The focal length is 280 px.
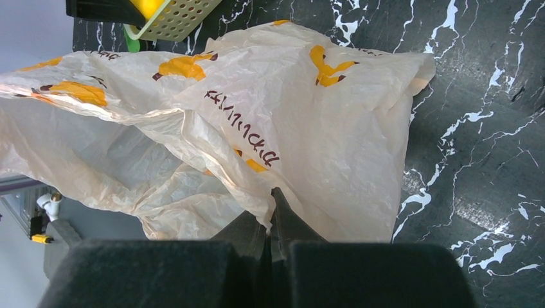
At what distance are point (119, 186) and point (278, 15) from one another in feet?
0.935

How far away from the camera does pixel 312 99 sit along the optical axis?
19.9cm

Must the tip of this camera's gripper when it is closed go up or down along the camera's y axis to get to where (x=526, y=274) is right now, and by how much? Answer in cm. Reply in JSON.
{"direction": "down", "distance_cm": 9.7}

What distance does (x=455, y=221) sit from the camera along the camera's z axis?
29.5 cm

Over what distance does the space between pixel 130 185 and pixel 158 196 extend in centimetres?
2.8

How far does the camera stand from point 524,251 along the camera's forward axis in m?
0.269

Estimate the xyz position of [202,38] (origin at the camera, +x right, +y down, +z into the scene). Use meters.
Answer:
(-0.109, -0.184, 0.432)

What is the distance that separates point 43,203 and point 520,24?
107.9cm

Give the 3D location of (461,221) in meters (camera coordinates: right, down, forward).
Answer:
(0.199, 0.069, 0.292)

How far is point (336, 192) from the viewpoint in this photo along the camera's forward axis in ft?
0.564

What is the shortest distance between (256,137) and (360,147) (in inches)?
2.87

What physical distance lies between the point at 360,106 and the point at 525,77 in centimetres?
17.6

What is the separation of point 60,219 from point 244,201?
2.980ft

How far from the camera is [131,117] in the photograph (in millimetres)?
132

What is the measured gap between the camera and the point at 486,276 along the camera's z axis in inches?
11.35

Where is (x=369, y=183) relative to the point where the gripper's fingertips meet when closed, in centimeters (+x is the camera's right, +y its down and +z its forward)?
(6.4, -0.2, 3.0)

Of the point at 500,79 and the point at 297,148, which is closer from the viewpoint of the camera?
the point at 297,148

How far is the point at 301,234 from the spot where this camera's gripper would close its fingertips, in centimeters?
6.6

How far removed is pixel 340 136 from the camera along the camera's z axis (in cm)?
18.7

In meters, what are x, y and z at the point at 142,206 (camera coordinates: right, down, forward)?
(-0.097, 0.038, 0.208)

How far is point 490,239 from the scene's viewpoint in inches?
11.08

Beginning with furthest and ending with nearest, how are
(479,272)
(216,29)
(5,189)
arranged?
(5,189) → (216,29) → (479,272)

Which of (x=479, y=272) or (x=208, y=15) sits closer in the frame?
(x=479, y=272)

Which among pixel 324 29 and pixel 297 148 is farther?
pixel 324 29

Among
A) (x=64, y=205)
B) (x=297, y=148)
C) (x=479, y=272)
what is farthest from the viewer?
(x=64, y=205)

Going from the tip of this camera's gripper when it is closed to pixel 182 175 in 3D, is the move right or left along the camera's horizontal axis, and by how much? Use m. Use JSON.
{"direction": "left", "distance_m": 0.065}

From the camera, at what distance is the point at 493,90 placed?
262mm
